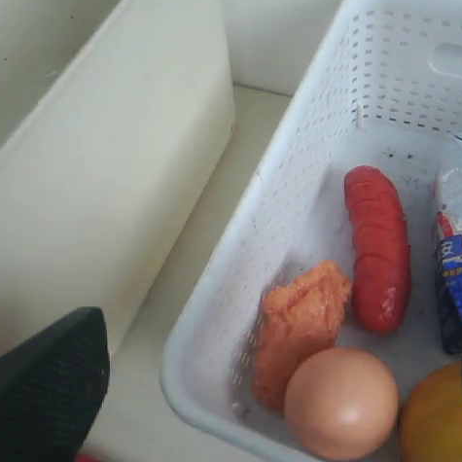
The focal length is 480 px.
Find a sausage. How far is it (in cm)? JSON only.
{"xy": [382, 279], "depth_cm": 22.4}
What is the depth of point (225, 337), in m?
0.192
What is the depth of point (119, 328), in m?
0.232
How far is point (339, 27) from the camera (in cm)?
23.1
